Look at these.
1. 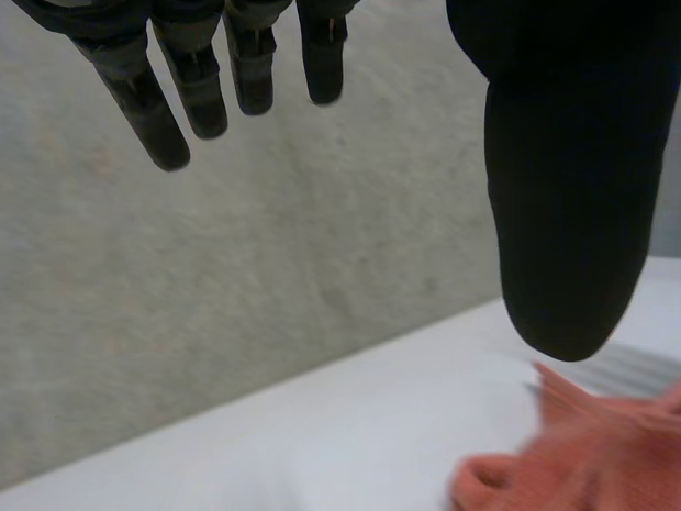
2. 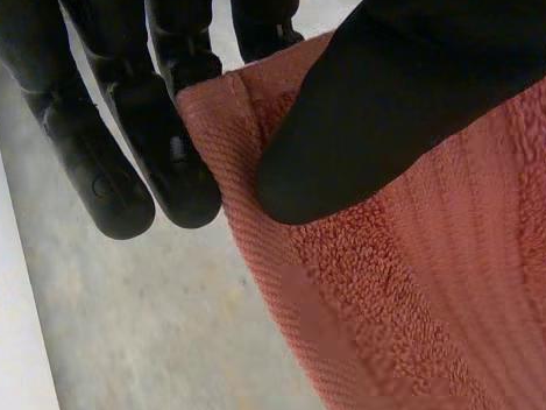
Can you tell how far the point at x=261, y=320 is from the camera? 592 millimetres.
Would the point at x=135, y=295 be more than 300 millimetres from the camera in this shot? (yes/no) Yes.
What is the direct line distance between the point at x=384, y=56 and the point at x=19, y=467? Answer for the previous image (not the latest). 835 millimetres.
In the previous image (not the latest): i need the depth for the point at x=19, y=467 594 millimetres.
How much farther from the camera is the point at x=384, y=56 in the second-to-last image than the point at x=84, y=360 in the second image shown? 118 millimetres.
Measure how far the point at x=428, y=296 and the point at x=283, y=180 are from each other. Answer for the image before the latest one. 333 millimetres.
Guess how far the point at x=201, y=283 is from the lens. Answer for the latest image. 641 millimetres.
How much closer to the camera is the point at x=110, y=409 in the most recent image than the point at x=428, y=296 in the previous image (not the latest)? 223 millimetres.
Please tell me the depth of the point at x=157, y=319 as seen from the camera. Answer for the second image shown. 623 millimetres.
